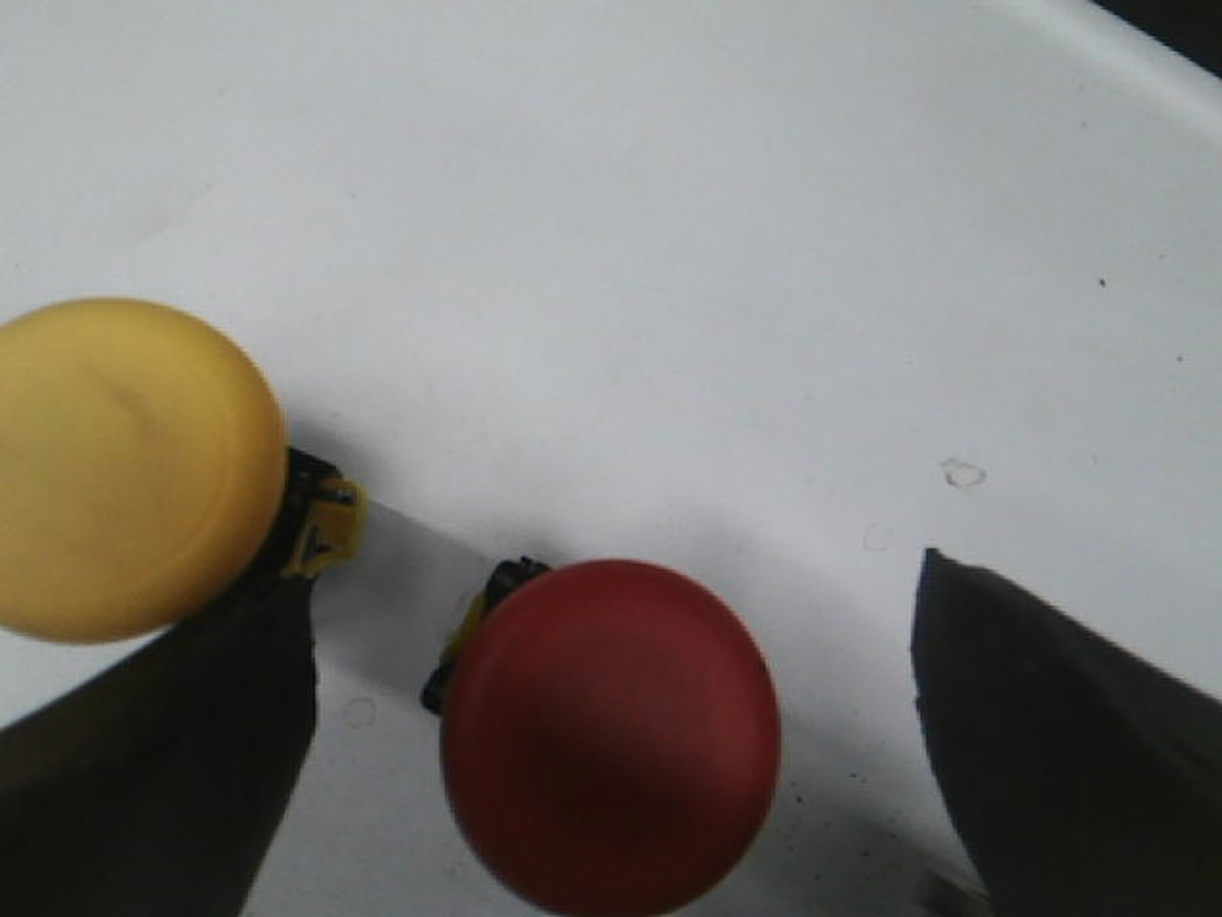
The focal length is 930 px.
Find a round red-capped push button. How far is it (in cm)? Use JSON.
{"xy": [613, 725], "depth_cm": 10.5}
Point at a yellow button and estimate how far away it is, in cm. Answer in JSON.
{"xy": [142, 428], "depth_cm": 10.4}
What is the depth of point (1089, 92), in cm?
22.0
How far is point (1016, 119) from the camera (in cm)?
21.6
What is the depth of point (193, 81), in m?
0.189
